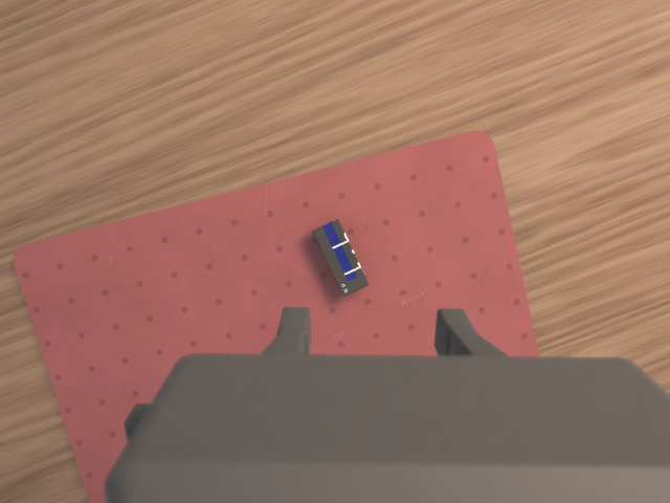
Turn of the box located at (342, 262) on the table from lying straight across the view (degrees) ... 65°
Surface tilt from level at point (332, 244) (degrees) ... 0°
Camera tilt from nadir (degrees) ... 6°
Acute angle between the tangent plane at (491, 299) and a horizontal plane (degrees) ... 0°
